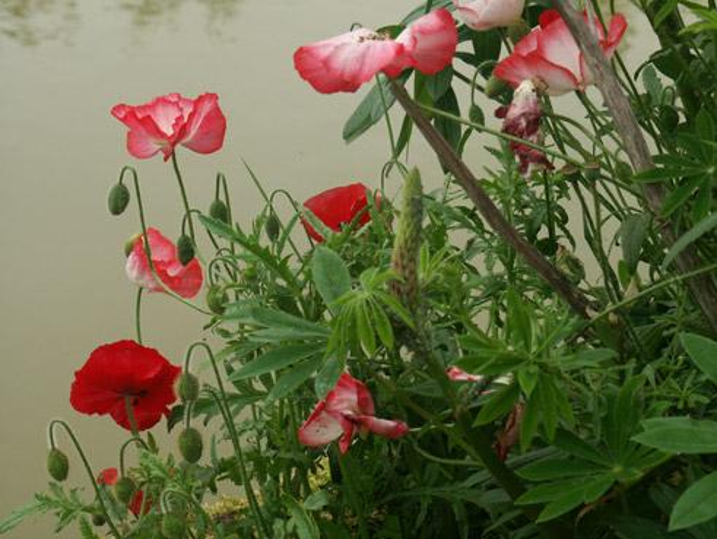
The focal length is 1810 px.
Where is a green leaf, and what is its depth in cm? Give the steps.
Pixel: (275, 360)
Edges: (229, 377), (321, 345)
Size in pixels = sqrt((321 - 229)**2 + (377 - 345)**2) = 97 px
Actual size ~ 5.9 cm
Depth = focal length * actual size / size in pixels = 1810 * 5.9 / 97 = 110.1 cm
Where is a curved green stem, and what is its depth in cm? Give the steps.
Pixel: (231, 430)
Edges: (197, 342), (267, 536)
Size in pixels = sqrt((267 - 197)**2 + (536 - 342)**2) = 206 px
Actual size ~ 14.5 cm
Depth = focal length * actual size / size in pixels = 1810 * 14.5 / 206 = 127.4 cm
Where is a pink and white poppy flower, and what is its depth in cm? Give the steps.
Pixel: (377, 54)
Edges: (297, 70), (457, 35)
Size in pixels = sqrt((457 - 297)**2 + (70 - 35)**2) = 164 px
Actual size ~ 10.3 cm
Depth = focal length * actual size / size in pixels = 1810 * 10.3 / 164 = 113.7 cm
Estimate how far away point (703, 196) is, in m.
1.129
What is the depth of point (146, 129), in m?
1.356
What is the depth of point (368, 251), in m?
1.316
